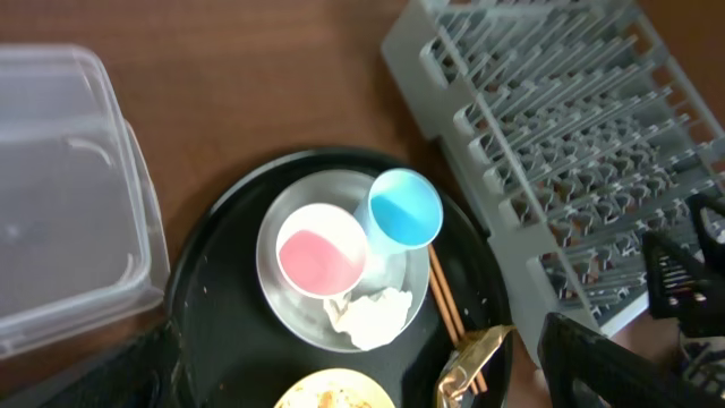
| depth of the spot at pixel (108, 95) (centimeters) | 27.3 |
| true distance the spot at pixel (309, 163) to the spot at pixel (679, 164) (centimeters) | 64.9 |
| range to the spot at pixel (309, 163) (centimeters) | 41.6 |
